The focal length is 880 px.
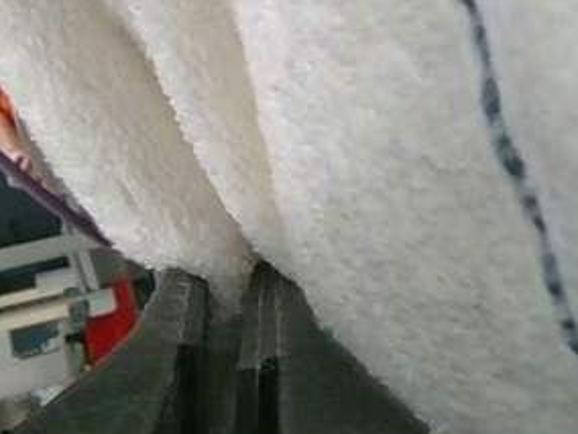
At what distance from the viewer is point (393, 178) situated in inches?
3.87

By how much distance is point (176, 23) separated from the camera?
4.85 inches

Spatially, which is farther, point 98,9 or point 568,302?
point 98,9

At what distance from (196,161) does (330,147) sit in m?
0.03

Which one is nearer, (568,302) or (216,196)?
(568,302)

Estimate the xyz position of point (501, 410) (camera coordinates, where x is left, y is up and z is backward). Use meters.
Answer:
(-0.023, -0.021, -0.097)

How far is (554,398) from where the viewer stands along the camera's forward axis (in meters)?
0.09

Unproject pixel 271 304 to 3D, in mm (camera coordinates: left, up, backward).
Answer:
(2, -11, -118)

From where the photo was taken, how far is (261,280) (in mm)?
130

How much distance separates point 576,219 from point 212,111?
0.202 feet

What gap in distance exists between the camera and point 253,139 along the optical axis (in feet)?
0.41

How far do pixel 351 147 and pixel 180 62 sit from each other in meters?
0.04

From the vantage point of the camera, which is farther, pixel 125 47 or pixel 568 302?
pixel 125 47

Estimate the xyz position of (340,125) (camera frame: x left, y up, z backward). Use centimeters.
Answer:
(-0.6, 1.1, -10.3)

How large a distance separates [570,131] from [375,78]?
0.03m

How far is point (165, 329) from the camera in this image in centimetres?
10.7

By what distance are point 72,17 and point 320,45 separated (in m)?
0.05

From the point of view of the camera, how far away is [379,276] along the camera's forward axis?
0.10 meters

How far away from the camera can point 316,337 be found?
106 millimetres

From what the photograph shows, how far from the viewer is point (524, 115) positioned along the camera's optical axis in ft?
0.27

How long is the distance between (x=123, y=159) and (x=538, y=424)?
2.78 inches
